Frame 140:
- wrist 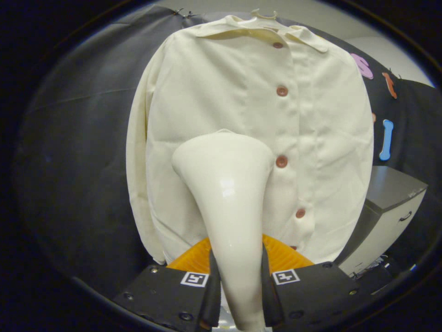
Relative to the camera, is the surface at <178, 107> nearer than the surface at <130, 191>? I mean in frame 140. Yes
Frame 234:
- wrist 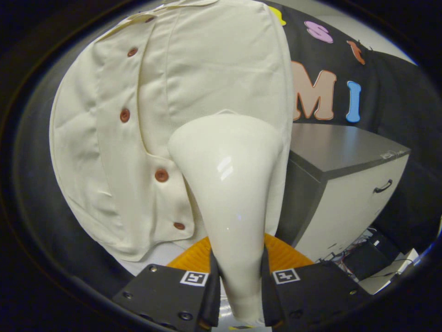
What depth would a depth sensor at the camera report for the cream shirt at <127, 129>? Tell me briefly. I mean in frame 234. The cream shirt at <127, 129> sits 13.7 cm from the camera.
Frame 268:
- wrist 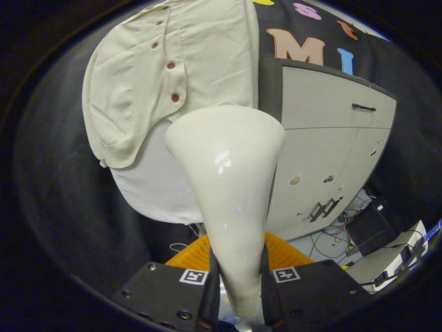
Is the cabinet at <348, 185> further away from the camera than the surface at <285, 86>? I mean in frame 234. Yes
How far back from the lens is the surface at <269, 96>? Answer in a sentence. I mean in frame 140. The z-distance from the camera to the surface at <269, 96> is 16.3 cm.
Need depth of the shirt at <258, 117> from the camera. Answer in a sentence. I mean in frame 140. From where the picture was taken, the shirt at <258, 117> is about 17.0 cm away.
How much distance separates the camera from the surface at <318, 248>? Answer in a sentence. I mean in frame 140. Along the camera's viewing axis, the surface at <318, 248> is 18.2 cm out.
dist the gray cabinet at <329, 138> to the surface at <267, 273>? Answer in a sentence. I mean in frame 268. The 3D distance between the gray cabinet at <329, 138> and the surface at <267, 273> comes to 35.8 cm.
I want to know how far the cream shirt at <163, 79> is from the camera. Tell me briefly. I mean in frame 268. The cream shirt at <163, 79> sits 20.8 cm from the camera.
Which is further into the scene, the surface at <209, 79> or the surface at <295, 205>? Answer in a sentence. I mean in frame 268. Ranking the surface at <209, 79> and the surface at <295, 205> by depth, the farther comes out as the surface at <295, 205>.
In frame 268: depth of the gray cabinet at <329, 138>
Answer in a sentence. The gray cabinet at <329, 138> has a depth from the camera of 28.9 cm.
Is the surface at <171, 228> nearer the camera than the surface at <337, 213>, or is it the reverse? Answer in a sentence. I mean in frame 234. Comparing the surface at <171, 228> with the surface at <337, 213>, the nearer to the camera is the surface at <171, 228>.
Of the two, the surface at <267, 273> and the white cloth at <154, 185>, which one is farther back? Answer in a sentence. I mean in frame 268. Comparing the surface at <267, 273> with the white cloth at <154, 185>, the object at greater depth is the white cloth at <154, 185>.
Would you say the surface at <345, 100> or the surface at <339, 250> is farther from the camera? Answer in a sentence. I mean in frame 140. Of the surface at <345, 100> and the surface at <339, 250>, the one with the larger depth is the surface at <339, 250>.
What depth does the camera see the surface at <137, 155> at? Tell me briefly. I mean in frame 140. The depth at the surface at <137, 155> is 21.3 cm.
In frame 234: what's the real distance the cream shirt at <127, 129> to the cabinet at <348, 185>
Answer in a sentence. A string stretched from the cream shirt at <127, 129> to the cabinet at <348, 185> would measure 30.6 cm.
